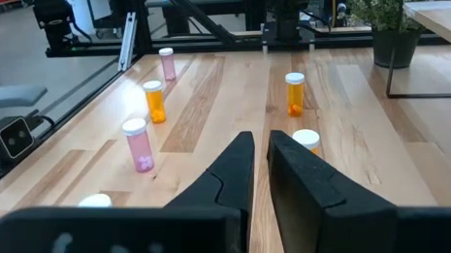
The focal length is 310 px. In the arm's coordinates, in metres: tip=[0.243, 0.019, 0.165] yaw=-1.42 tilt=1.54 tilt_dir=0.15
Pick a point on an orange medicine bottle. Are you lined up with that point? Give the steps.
Orange medicine bottle: at (153, 87)
Spot straight below the gripper: below the image
Error right in the image ≈ -0.139 m
Error up in the image ≈ 0.339 m
Image right, in the arm's axes = (cos(yaw), sin(yaw)) = (cos(-1.42), sin(-1.42)) = (0.150, -0.989)
Image up, in the arm's axes = (-sin(yaw), cos(yaw)) = (0.989, 0.150)
Move = error right × image right + error up × image up = -0.139 × (0.150, -0.989) + 0.339 × (0.989, 0.150) = (0.314, 0.188) m
New position = tip + move = (0.243, 0.019) + (0.314, 0.188) = (0.557, 0.207) m
Distance to move = √(0.314² + 0.188²) = 0.366 m
Lined up (within 0.02 m)? 0.366 ≥ 0.02, so no
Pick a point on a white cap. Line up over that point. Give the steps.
White cap: at (310, 136)
Spot straight below the gripper: below the image
Error right in the image ≈ 0.058 m
Error up in the image ≈ 0.179 m
Image right, in the arm's axes = (cos(yaw), sin(yaw)) = (cos(-1.42), sin(-1.42)) = (0.150, -0.989)
Image up, in the arm's axes = (-sin(yaw), cos(yaw)) = (0.989, 0.150)
Move = error right × image right + error up × image up = 0.058 × (0.150, -0.989) + 0.179 × (0.989, 0.150) = (0.186, -0.031) m
New position = tip + move = (0.243, 0.019) + (0.186, -0.031) = (0.429, -0.012) m
Distance to move = √(0.186² + (-0.031)²) = 0.189 m
Lined up before the move (within 0.02 m)? 0.189 ≥ 0.02, so no
